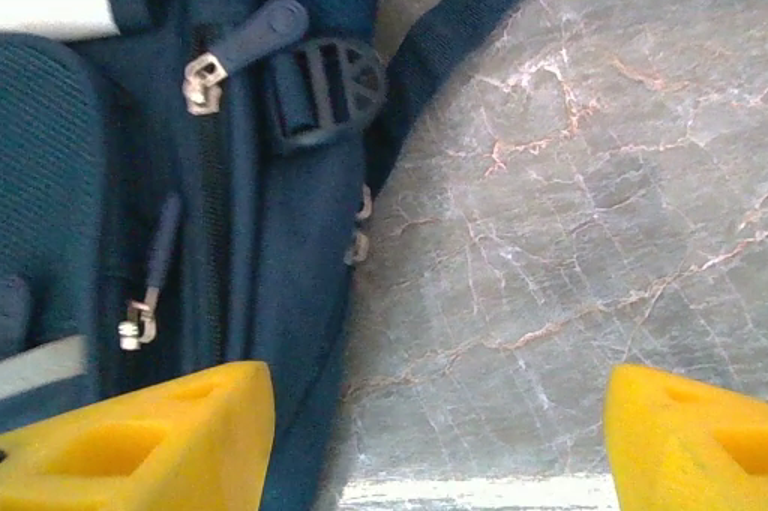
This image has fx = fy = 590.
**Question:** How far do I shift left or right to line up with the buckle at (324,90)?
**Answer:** Left: 3.6 cm.

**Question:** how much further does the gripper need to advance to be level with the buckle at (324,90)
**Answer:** Approximately 10.6 cm.

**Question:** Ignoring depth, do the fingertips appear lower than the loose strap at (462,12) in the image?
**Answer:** Yes.

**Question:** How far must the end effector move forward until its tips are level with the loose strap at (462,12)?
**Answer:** Approximately 15.8 cm.

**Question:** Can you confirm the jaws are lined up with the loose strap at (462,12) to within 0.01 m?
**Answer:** No.

